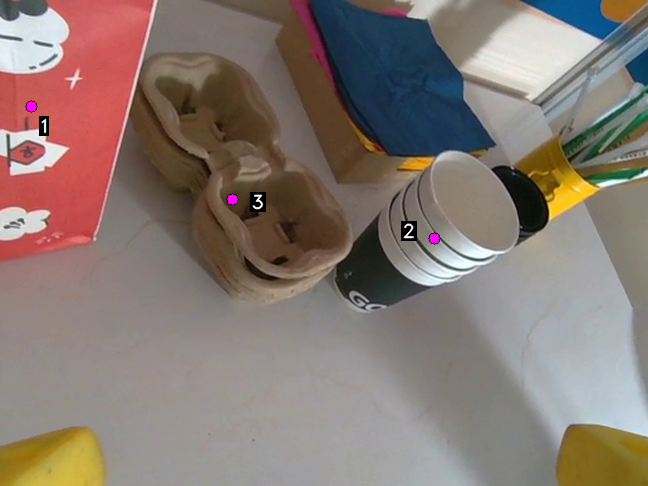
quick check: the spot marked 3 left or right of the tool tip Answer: Left.
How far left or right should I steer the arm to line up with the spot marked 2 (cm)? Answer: Right by 7.7 cm.
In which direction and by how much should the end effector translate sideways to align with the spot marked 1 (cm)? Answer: Left by 13.5 cm.
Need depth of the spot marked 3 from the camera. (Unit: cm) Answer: 38.4 cm.
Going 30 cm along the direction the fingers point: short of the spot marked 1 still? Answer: No.
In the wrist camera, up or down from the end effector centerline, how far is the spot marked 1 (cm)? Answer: Up by 4.2 cm.
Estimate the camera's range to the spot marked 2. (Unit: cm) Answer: 35.4 cm.
